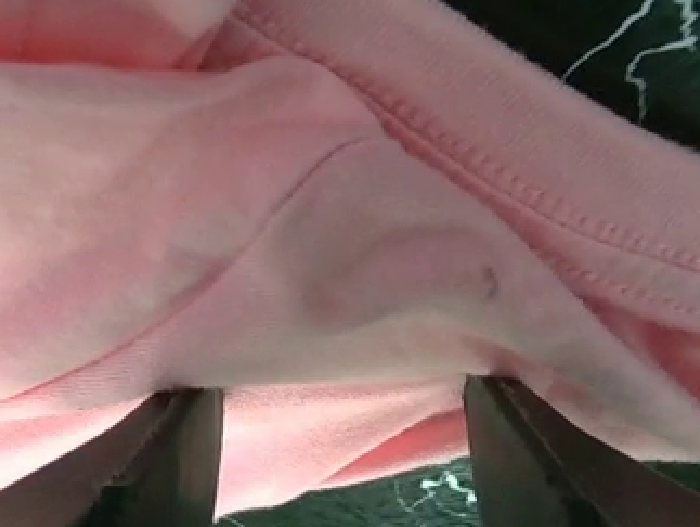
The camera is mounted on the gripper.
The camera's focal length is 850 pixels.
Query: Quick one: depth of the surface at (x=271, y=363)? Give it in centimeters. Leave out the unit.
Result: 12.2
Query: Can you measure the surface at (x=271, y=363) to the surface at (x=620, y=215)? Give it in centimeters. Leave out the unit.
Result: 5.2
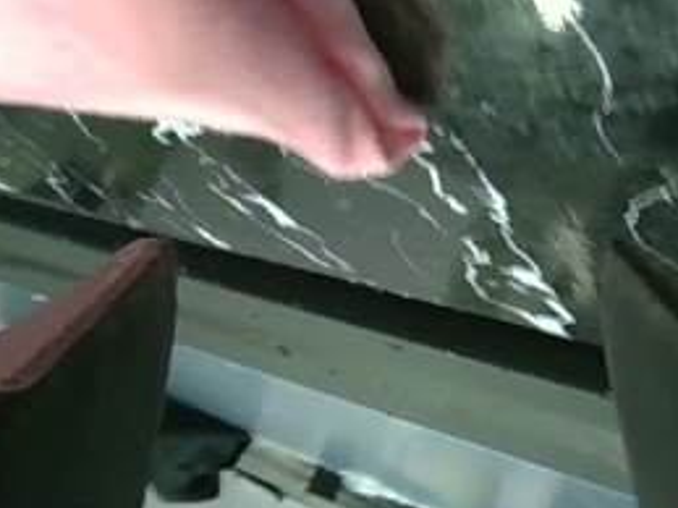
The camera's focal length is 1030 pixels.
Query: Quick one: depth of the surface at (x=281, y=24)? Give it in centimeters. Leave out the unit.
Result: 12.0
Query: Can you measure the surface at (x=624, y=354) to the surface at (x=545, y=467)? Give it in centimeters. Leave out the unit.
Result: 27.1
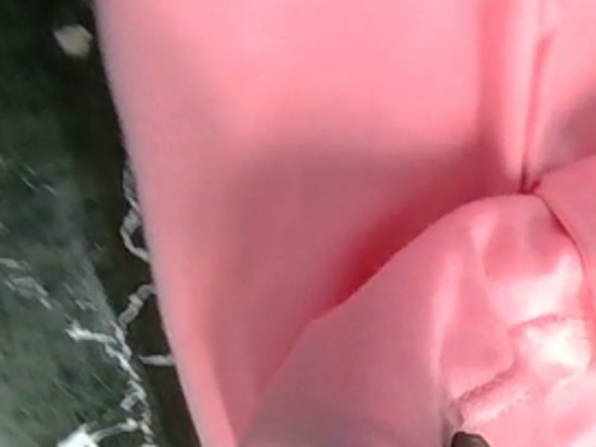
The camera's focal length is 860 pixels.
Query: Quick one: depth of the surface at (x=384, y=136)? Give it in centimeters. Leave out the unit.
Result: 16.3
Query: Can you measure the surface at (x=51, y=143) to the surface at (x=384, y=136)? Give it in centimeters. Leave out the unit.
Result: 5.8
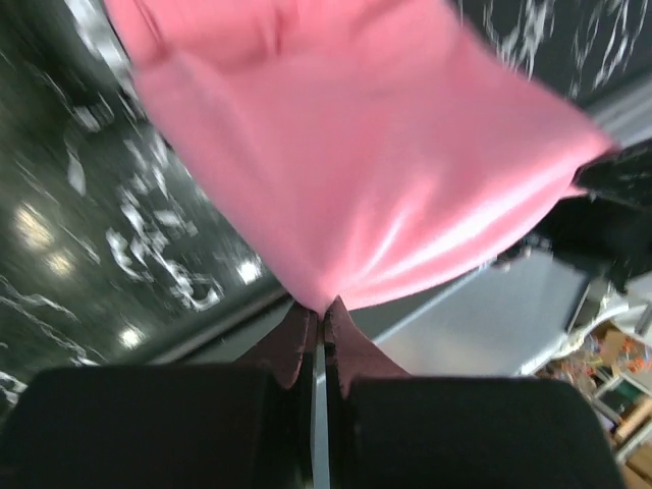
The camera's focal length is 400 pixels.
Query: Quick one: depth of the surface at (x=495, y=229)? Give it in centimeters. Leave out the unit.
Result: 19.5
Query: Can you measure the surface at (x=37, y=263) to the surface at (x=620, y=195)? Give it in centimeters. Leave out the unit.
Result: 31.7
